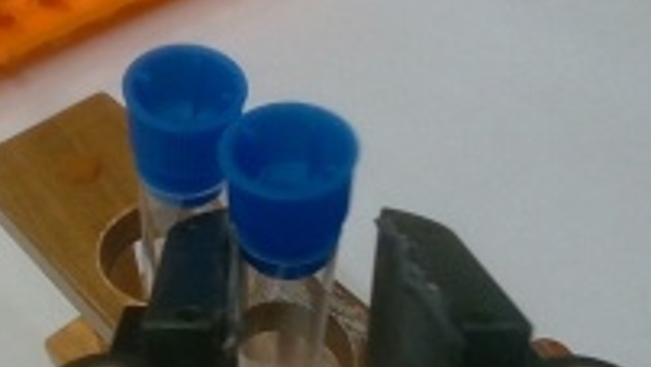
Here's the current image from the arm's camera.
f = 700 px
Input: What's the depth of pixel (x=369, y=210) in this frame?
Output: About 0.246 metres.
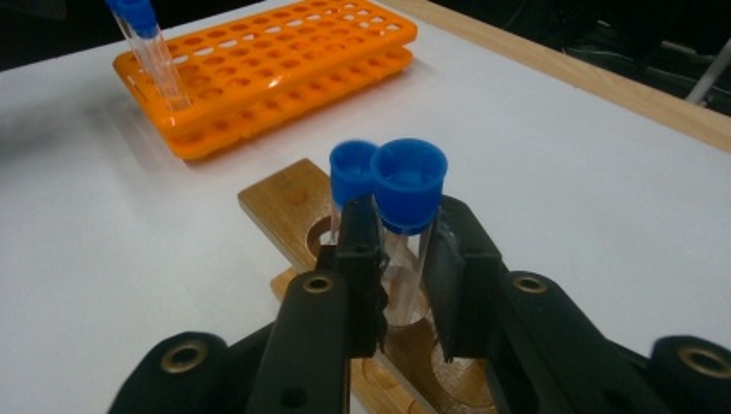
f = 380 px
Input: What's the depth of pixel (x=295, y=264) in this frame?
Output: About 0.137 metres.
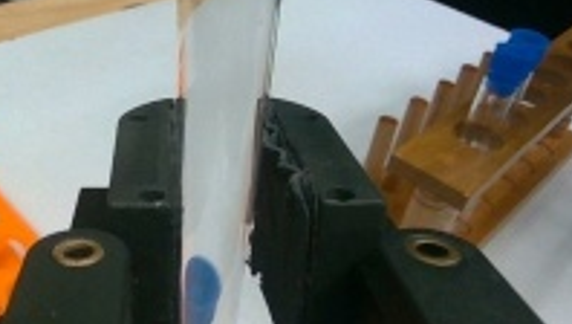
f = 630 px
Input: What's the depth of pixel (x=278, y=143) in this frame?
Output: About 0.094 metres.
